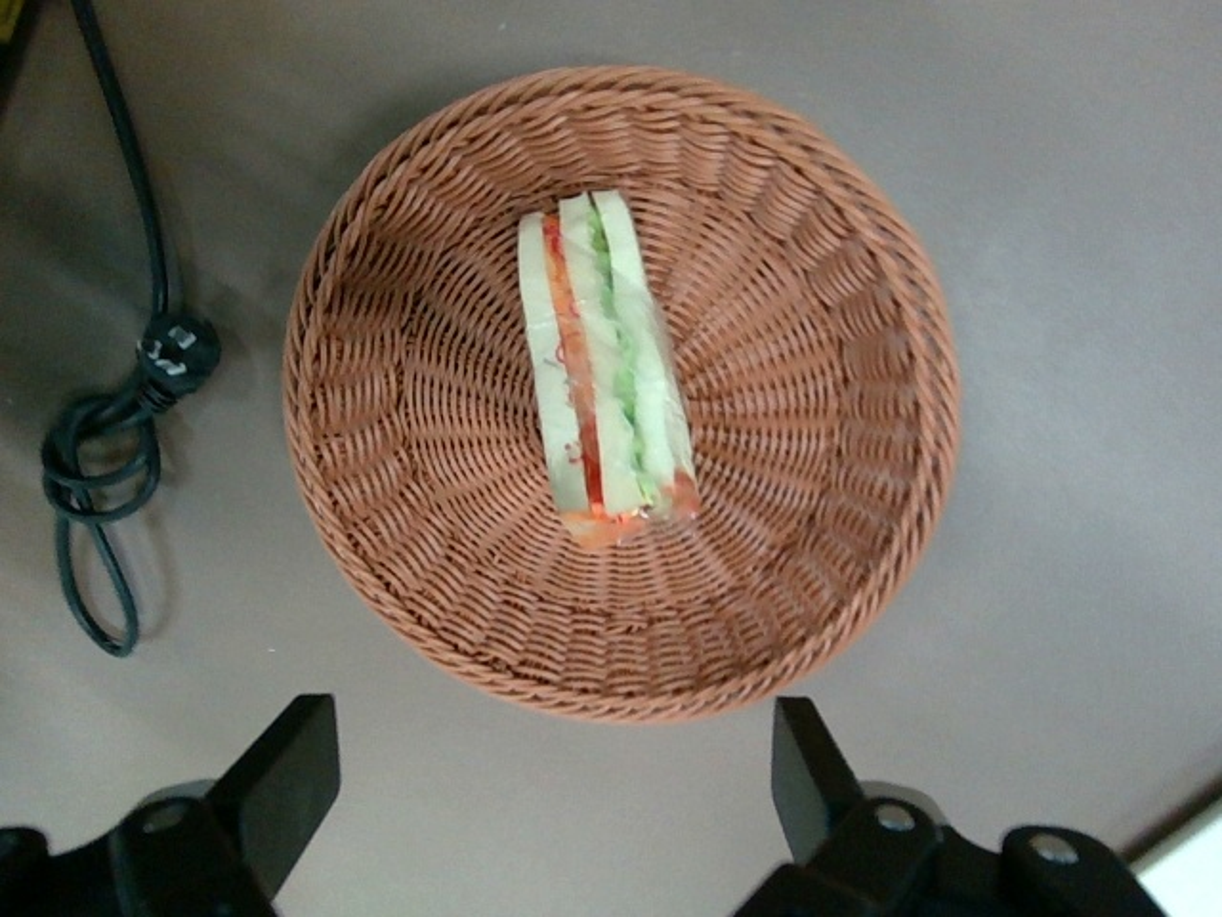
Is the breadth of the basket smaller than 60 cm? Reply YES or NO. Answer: YES
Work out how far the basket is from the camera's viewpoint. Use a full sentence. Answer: Along the camera's viewing axis, the basket is 33.1 cm out.
